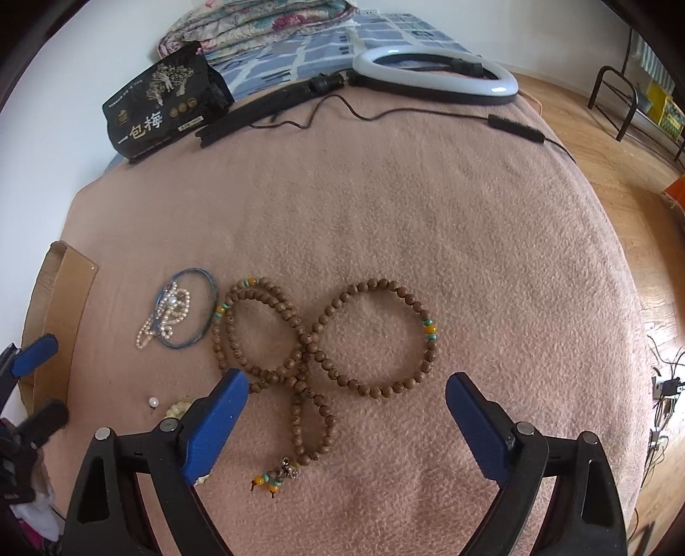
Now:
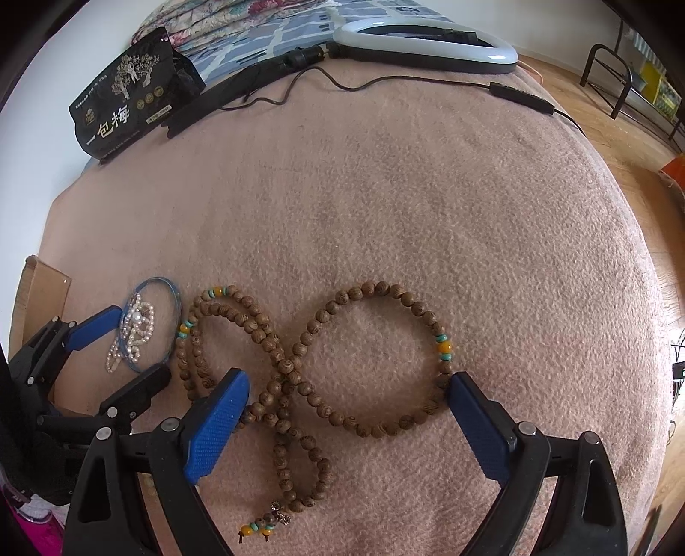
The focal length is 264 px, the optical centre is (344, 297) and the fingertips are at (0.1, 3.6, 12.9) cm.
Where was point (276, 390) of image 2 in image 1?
[297, 357]
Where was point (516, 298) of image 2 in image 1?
[490, 297]
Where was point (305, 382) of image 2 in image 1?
[321, 351]
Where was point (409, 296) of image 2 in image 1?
[404, 290]
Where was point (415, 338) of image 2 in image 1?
[407, 322]
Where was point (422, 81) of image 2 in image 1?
[428, 113]
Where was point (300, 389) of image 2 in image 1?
[316, 356]
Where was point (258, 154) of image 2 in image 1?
[286, 172]
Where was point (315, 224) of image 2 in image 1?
[334, 233]
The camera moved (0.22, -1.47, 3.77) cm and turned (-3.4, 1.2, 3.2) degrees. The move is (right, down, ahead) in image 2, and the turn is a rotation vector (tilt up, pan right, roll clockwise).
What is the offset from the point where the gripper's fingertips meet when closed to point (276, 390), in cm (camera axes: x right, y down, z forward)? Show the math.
In image 1: (297, 357)
Lens distortion: too large to triangulate
Estimated depth ~ 11.2 cm
Right of the camera ~ -3.1 cm
Down from the camera ~ 4.3 cm
From the fingertips = (right, down, depth) - fingertips = (-3.1, 4.3, 11.2) - (0.1, 3.6, 12.9) = (-3.2, 0.7, -1.7) cm
Would closing now pinch that exact spot? maybe
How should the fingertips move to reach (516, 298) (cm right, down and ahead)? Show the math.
In image 1: (490, 297)
Lens distortion: too large to triangulate
Estimated depth ~ 11.3 cm
Right of the camera ~ 8.7 cm
Down from the camera ~ 0.1 cm
From the fingertips = (right, down, depth) - fingertips = (8.7, 0.1, 11.3) - (0.1, 3.6, 12.9) = (8.6, -3.5, -1.6) cm
Would closing now pinch that exact spot? no
